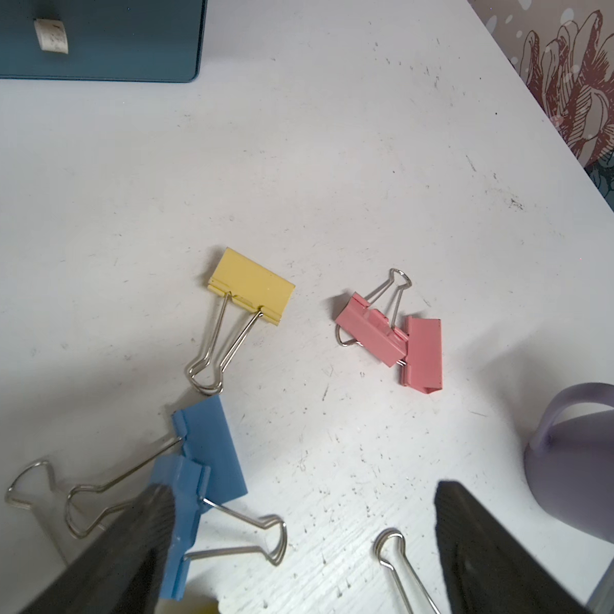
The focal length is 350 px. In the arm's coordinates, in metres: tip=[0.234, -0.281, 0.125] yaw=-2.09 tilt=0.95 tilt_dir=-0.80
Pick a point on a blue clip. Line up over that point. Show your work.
Blue clip: pixel (207, 448)
Spot straight below the gripper: (238, 482)
Error right in the picture ≈ -0.016 m
Error up in the picture ≈ 0.015 m
Picture right, in the arm's axes = (cos(yaw), sin(yaw)) = (cos(-2.09), sin(-2.09)) = (-0.496, -0.868)
Picture up, in the arm's axes = (-sin(yaw), cos(yaw)) = (0.868, -0.496)
Move = error right × picture right + error up × picture up = -0.016 × (-0.496, -0.868) + 0.015 × (0.868, -0.496) = (0.021, 0.006) m
New position = tip + move = (0.234, -0.281) + (0.021, 0.006) = (0.255, -0.275) m
Length of the move = √(0.021² + 0.006²) = 0.022 m
Already lined up (within 0.02 m)? 0.022 ≥ 0.02, so no
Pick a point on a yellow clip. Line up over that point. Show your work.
Yellow clip: pixel (262, 290)
Spot straight below the gripper: (238, 482)
Error right in the picture ≈ 0.007 m
Error up in the picture ≈ 0.104 m
Picture right, in the arm's axes = (cos(yaw), sin(yaw)) = (cos(-2.09), sin(-2.09)) = (-0.496, -0.868)
Picture up, in the arm's axes = (-sin(yaw), cos(yaw)) = (0.868, -0.496)
Move = error right × picture right + error up × picture up = 0.007 × (-0.496, -0.868) + 0.104 × (0.868, -0.496) = (0.087, -0.058) m
New position = tip + move = (0.234, -0.281) + (0.087, -0.058) = (0.321, -0.339) m
Length of the move = √(0.087² + (-0.058)²) = 0.105 m
Already lined up (within 0.02 m)? 0.105 ≥ 0.02, so no
